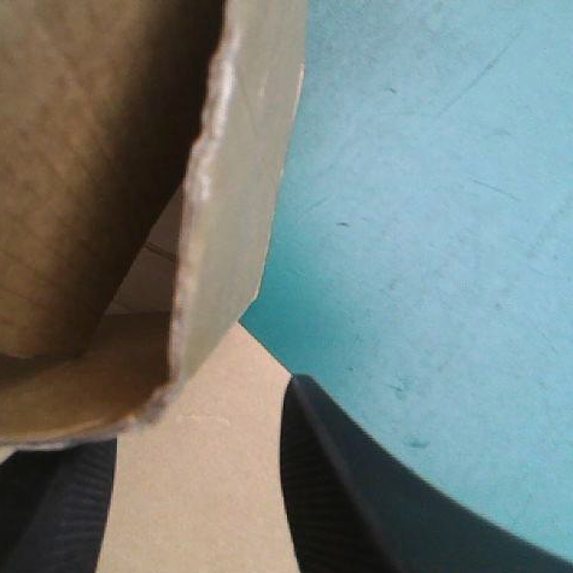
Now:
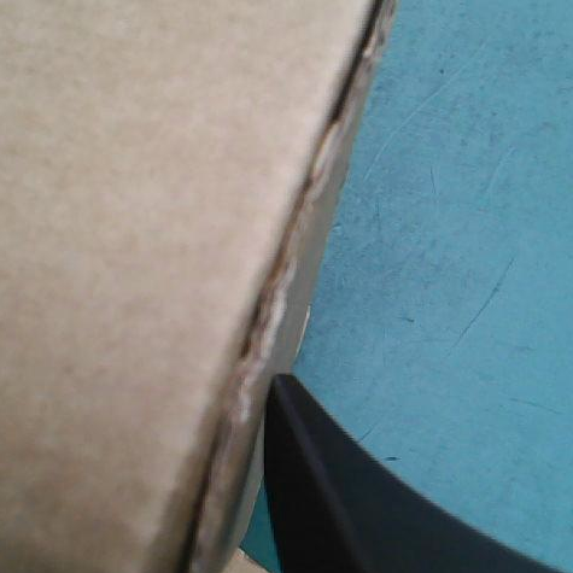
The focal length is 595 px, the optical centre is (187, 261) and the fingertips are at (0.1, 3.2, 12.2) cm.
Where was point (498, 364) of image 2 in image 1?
[471, 145]
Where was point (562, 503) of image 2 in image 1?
[493, 282]
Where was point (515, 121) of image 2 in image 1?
out of view
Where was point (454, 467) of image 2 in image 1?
[400, 238]
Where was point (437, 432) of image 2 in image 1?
[392, 205]
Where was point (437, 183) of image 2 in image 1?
out of view
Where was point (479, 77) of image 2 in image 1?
out of view
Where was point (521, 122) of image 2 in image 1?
out of view
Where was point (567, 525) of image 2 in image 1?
[492, 302]
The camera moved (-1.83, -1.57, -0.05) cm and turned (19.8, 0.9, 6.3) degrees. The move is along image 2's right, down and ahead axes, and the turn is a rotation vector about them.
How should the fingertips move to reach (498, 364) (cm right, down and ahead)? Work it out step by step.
In image 1: (471, 145)
Lens distortion: small
Corrected for the turn = (471, 145) rotated by (-19.8, -0.9, -6.3) degrees = (452, 323)
Parallax in x = 452 − 498 = -46 px
Pixels from centre = 452 − 187 = 265 px
Depth = (focal length × move right − pixels from centre × move ahead) / parallax = (595 × (-1.83) − 265 × (-0.05)) / (-46) = (-1088.85 − (-13.25)) / (-46) = -1075.6 / (-46) = 23.4 cm
Right of the camera = (x − centre x) × depth / focal length = (498 − 187) × 23.4 / 595 = 12.2 cm
Down from the camera = (y − centre y) × depth / focal length = (364 − 261) × 23.4 / 595 = 4.1 cm
From the fingertips = (right, down, depth) − fingertips = (12.2, 4.1, 23.4) − (0.1, 3.2, 12.2) = (12.1, 0.9, 11.2) cm
Between the fingers? no
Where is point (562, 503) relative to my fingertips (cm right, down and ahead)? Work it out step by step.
In image 1: (493, 282)
Lens distortion: small
Corrected for the turn = (493, 282) rotated by (-19.8, -0.9, -6.3) degrees = (513, 461)
Parallax in x = 513 − 562 = -49 px
Pixels from centre = 513 − 187 = 326 px
Depth = (focal length × move right − pixels from centre × move ahead) / parallax = (595 × (-1.83) − 326 × (-0.05)) / (-49) = (-1088.85 − (-16.3)) / (-49) = -1072.55 / (-49) = 21.9 cm
Right of the camera ≈ 13.7 cm
Down from the camera ≈ 8.8 cm
From the fingertips = (right, down, depth) − fingertips = (13.7, 8.8, 21.9) − (0.1, 3.2, 12.2) = (13.6, 5.6, 9.7) cm
Between the fingers? no
